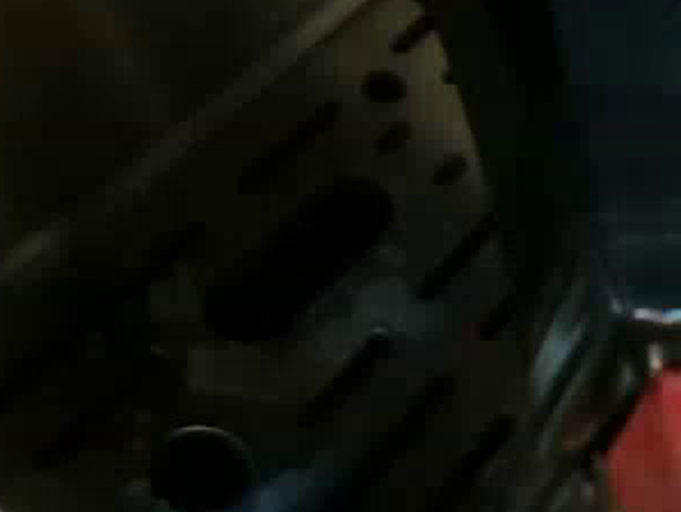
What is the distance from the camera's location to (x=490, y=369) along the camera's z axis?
0.283 metres

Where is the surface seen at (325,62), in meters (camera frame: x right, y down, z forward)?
(-0.003, -0.045, 0.335)

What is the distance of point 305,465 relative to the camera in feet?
0.860

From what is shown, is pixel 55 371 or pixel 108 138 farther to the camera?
pixel 108 138

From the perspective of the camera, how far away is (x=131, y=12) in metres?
0.274

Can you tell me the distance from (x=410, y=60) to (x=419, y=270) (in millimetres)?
66

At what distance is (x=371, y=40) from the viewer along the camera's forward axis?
342 millimetres

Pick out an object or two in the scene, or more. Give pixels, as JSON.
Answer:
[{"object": "handle", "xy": [663, 136]}]

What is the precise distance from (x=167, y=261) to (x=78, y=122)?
0.033 meters

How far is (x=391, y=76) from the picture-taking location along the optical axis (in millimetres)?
336

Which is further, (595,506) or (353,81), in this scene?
(353,81)

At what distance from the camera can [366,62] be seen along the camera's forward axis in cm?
33.7

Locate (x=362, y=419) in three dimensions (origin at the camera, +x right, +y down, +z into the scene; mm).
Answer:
(4, 32, 271)

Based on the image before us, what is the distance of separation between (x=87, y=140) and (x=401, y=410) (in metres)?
0.081

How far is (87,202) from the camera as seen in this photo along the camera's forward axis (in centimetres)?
29.4

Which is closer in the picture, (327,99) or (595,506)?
(595,506)

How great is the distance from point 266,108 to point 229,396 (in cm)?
8.0

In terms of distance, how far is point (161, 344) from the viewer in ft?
0.909
